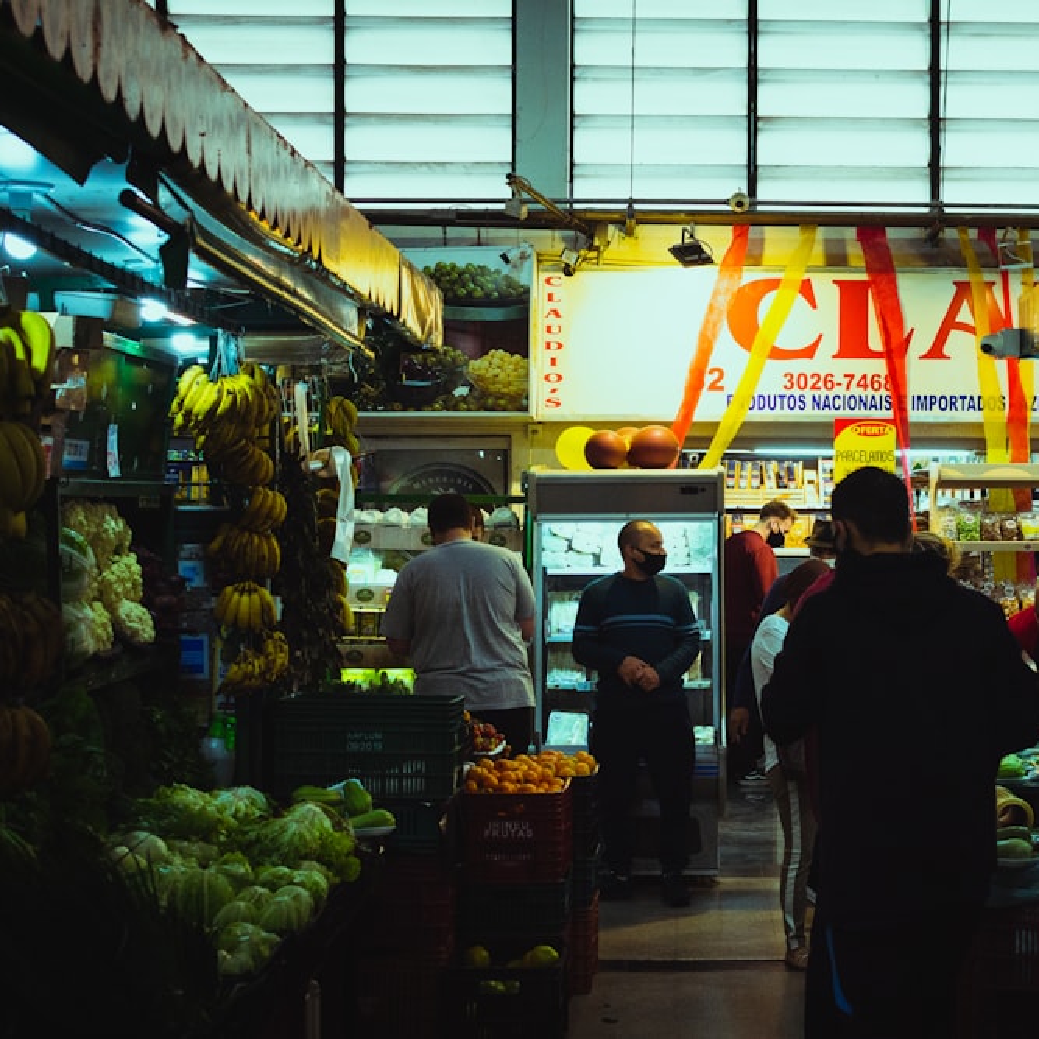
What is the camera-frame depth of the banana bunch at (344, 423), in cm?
743.0
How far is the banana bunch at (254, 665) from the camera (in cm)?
578.9
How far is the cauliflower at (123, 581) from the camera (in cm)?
489.1
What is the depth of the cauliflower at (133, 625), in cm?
486.3
